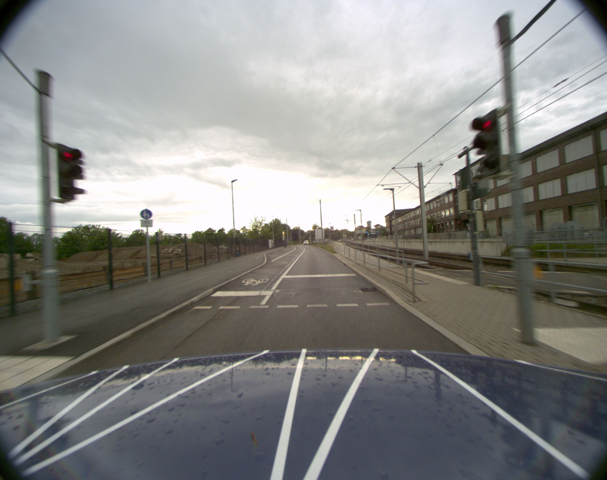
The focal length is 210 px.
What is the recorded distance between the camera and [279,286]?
7880mm

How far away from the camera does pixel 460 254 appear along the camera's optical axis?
17842 millimetres

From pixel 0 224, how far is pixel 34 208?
382 feet

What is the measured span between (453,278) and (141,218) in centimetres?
1258

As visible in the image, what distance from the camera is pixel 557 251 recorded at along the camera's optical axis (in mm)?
10721

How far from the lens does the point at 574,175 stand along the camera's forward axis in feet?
97.0

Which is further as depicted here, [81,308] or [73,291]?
[73,291]

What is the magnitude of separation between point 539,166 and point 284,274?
47420 millimetres

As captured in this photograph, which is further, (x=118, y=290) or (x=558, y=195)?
(x=558, y=195)

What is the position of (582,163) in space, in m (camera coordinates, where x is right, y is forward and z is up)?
(37.30, 28.64, 10.56)

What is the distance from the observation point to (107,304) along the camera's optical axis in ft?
19.8

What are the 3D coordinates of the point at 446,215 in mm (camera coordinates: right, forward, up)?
(42056, 63183, 8107)

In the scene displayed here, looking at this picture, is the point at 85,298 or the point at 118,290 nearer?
the point at 85,298

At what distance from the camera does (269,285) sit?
8199mm

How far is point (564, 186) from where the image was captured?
30.8 meters

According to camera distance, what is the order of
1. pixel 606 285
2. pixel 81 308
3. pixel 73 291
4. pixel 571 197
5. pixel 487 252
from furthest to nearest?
pixel 571 197 → pixel 487 252 → pixel 73 291 → pixel 606 285 → pixel 81 308

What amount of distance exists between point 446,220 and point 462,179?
221ft

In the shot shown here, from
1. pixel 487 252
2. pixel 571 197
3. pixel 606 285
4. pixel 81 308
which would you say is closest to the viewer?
pixel 81 308

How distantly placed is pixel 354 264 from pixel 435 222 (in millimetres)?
71507

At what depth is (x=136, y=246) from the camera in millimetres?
39932

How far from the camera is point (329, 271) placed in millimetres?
11262

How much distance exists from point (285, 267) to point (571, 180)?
43489 millimetres

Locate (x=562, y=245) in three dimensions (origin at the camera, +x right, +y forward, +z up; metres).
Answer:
(14.95, 12.38, -0.20)
